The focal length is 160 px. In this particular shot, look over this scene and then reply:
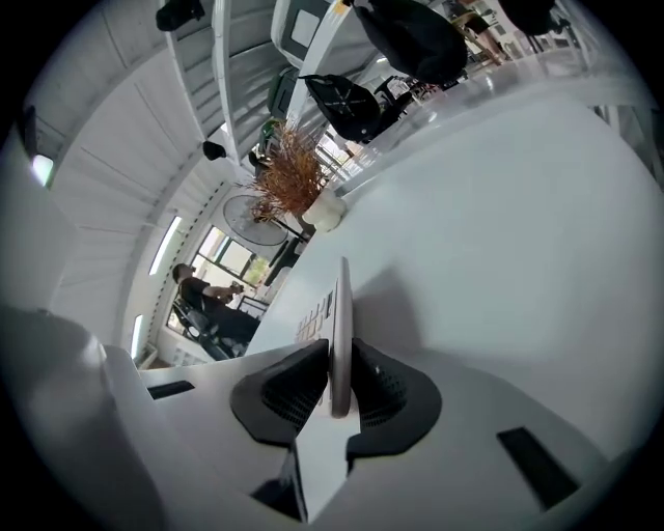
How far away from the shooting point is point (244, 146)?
0.96m

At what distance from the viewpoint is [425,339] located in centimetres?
9.0

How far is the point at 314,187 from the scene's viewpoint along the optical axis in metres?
0.34

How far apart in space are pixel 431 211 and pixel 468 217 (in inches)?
1.85

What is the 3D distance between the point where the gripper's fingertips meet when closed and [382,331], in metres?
0.05

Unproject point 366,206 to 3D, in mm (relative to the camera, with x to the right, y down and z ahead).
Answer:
(60, -115, 301)

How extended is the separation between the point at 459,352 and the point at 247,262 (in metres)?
4.84

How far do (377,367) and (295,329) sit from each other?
210 millimetres

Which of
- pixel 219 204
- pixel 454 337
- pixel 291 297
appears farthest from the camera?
pixel 219 204

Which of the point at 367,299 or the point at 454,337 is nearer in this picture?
the point at 454,337

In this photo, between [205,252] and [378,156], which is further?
[205,252]

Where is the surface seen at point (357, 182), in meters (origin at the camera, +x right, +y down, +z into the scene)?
(0.095, -0.381, 0.676)

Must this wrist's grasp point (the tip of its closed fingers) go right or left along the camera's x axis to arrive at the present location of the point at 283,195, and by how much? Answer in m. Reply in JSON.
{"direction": "left", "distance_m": 0.112}

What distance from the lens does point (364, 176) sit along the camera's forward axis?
2.023 ft

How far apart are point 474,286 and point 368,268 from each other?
11.7cm

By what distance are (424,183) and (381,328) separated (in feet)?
0.65

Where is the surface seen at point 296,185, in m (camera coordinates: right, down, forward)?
(-0.089, -0.173, 0.317)

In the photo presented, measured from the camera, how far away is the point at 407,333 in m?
0.10

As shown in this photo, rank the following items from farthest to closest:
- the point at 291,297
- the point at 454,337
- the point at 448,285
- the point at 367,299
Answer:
1. the point at 291,297
2. the point at 367,299
3. the point at 448,285
4. the point at 454,337

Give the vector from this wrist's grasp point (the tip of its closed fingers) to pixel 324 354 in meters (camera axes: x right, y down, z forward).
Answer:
(-0.001, 0.006, -0.012)

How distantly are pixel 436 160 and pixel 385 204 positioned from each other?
0.356 feet

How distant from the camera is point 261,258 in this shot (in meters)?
4.25

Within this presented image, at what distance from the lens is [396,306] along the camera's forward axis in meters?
0.12

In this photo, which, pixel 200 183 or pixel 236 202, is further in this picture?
pixel 200 183

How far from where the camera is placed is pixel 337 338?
0.323 feet

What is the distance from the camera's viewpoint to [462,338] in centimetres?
7.2

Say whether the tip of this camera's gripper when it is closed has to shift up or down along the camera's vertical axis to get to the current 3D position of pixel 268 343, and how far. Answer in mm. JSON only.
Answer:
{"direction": "down", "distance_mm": 129}
